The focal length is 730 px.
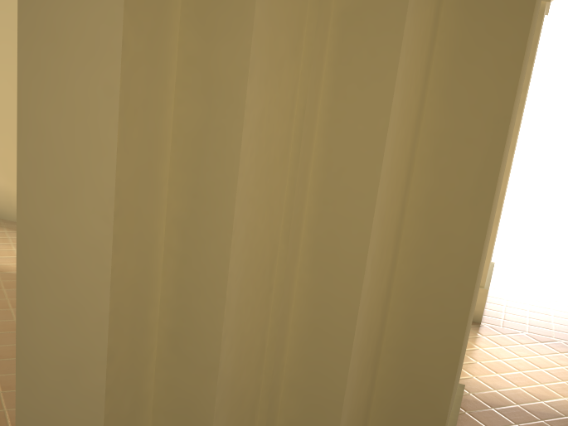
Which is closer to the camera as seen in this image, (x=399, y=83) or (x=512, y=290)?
(x=399, y=83)

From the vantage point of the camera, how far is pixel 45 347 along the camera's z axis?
7.91ft

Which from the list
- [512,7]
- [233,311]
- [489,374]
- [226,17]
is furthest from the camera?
[489,374]

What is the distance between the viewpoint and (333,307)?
3247 millimetres

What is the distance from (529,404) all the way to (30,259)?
5.28 m

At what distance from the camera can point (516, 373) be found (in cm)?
707

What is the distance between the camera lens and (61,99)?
7.34 feet

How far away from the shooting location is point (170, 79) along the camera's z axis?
96.6 inches

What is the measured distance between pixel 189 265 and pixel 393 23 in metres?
1.28

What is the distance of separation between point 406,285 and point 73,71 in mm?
2488

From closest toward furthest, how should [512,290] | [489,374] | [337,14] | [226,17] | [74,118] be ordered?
[74,118], [226,17], [337,14], [489,374], [512,290]

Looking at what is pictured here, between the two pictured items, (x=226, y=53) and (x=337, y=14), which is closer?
(x=226, y=53)

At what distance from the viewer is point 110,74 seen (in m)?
2.17

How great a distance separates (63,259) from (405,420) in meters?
2.66

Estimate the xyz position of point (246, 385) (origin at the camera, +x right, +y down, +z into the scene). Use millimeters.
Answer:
(-156, 720, 2971)

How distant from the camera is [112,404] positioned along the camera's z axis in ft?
7.94

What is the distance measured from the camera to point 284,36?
105 inches

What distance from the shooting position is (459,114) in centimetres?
392

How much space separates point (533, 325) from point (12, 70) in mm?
7521

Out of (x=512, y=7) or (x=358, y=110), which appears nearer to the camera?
(x=358, y=110)

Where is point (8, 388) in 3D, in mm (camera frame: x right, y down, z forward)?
(-2131, 1355, 5542)

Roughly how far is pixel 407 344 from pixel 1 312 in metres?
4.49

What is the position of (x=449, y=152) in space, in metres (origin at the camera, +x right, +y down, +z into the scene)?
(0.89, -0.32, 3.96)
